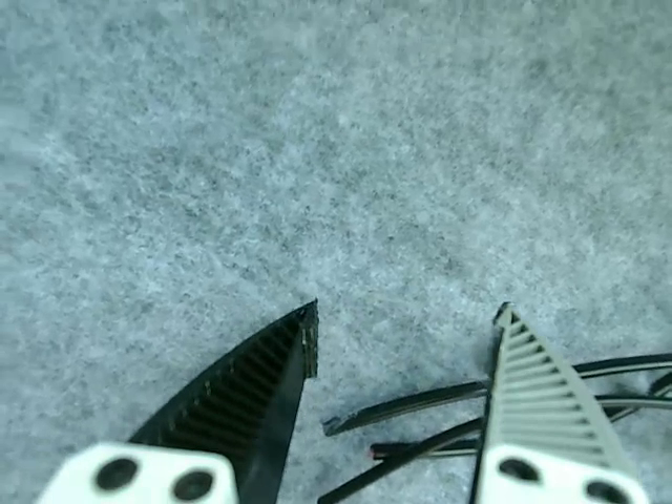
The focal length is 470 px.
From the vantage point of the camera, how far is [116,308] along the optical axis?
4.89 inches

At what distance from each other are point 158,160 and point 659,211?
144 mm

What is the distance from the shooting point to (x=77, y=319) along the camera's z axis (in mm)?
123

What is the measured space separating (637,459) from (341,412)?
10.2 cm

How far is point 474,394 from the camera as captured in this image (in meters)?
0.137

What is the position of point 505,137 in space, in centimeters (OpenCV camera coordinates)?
(4.7, -3.2, 13.1)

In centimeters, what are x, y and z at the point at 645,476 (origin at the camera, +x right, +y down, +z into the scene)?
(10.3, 7.5, 15.8)

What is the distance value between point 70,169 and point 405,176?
8.5cm

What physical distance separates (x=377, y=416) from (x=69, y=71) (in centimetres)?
11.9

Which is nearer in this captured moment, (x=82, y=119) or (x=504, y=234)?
(x=82, y=119)

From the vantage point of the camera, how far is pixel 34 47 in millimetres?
111

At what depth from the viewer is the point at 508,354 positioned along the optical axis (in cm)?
10.5

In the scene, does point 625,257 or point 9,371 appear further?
point 625,257

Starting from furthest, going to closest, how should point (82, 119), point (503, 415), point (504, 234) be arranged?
point (504, 234)
point (82, 119)
point (503, 415)

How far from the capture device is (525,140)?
13.2cm

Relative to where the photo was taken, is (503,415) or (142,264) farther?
(142,264)

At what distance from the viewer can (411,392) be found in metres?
0.140

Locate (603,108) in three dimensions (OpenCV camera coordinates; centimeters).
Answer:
(7.5, -4.1, 13.4)

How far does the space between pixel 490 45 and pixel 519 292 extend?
0.227 ft

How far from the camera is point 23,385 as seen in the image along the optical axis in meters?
0.124

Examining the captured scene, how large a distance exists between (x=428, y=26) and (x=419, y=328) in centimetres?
8.1

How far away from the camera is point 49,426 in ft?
0.417

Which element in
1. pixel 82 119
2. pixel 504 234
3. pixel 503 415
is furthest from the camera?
pixel 504 234
